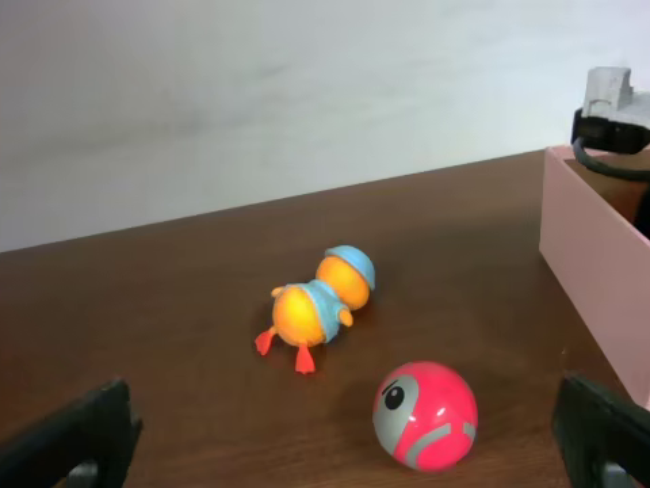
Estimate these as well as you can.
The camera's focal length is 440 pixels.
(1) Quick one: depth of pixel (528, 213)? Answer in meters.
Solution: Roughly 0.468 meters.
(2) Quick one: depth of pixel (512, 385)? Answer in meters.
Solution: Roughly 0.285 meters.
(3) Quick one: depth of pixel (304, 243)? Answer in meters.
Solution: Roughly 0.514 meters.
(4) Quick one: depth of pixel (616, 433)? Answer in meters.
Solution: Roughly 0.071 meters.
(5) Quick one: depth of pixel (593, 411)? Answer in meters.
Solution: Roughly 0.078 meters.
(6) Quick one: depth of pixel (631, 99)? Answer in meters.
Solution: Roughly 0.260 meters.
